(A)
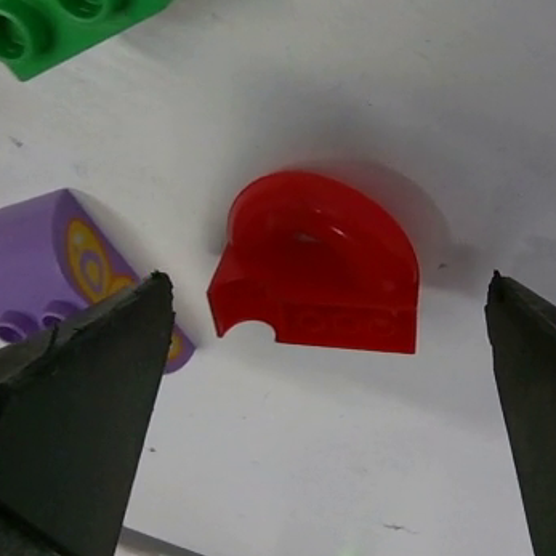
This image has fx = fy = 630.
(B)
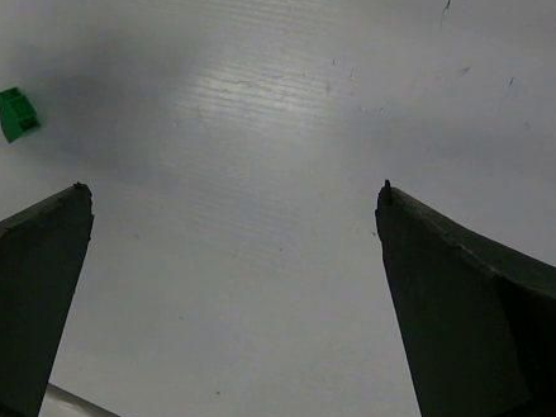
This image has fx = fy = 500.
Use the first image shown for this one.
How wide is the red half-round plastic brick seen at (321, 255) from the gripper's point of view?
0.047m
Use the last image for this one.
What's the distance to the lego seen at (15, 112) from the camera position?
0.331m
